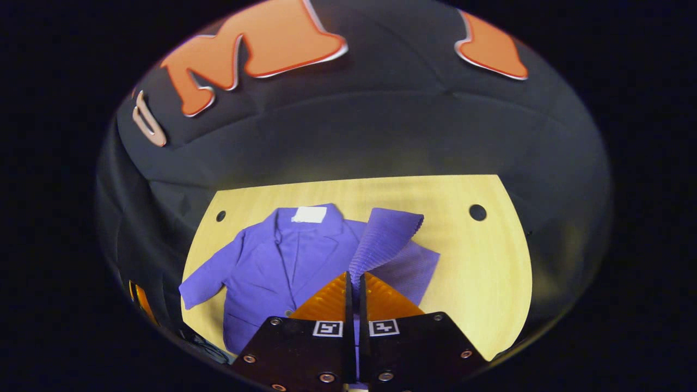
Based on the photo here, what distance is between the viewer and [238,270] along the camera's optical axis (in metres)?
0.36

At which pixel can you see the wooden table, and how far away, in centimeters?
[479, 261], 28.8 centimeters

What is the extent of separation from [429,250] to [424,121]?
11.65 inches

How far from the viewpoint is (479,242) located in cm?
31.6

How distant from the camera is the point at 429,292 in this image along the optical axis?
27.8cm

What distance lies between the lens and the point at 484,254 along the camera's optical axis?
0.964ft

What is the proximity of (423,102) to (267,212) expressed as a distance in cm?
52.3

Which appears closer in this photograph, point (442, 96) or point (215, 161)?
point (442, 96)

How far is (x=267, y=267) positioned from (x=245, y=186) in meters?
0.38

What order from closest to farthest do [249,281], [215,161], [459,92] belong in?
[459,92]
[249,281]
[215,161]

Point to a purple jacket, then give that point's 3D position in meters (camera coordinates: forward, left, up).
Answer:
[277,261], at (0.358, 0.168, -0.158)

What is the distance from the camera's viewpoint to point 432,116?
0.26 meters

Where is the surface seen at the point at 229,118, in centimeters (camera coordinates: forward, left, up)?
(25.9, 25.3, 19.5)

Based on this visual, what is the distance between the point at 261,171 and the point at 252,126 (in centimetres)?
20.3

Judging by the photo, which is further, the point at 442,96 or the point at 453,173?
the point at 453,173

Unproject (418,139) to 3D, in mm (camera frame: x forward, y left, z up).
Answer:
(329, -143, 149)

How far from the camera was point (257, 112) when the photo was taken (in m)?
0.26

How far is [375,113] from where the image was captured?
27.3cm

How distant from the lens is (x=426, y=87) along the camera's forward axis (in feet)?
0.66
